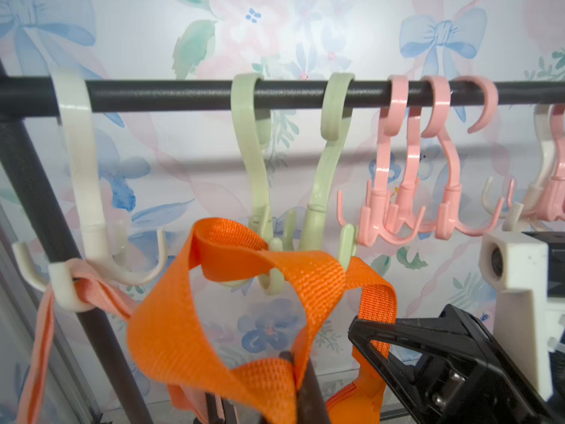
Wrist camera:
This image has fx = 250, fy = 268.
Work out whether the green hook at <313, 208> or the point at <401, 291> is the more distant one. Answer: the point at <401, 291>
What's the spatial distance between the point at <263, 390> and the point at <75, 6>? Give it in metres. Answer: It's about 0.440 m.
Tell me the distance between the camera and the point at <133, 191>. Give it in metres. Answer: Approximately 0.399 m.
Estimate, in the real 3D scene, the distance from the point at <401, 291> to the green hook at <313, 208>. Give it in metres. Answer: Looks like 0.475 m.
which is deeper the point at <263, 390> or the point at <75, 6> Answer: The point at <75, 6> is further away.
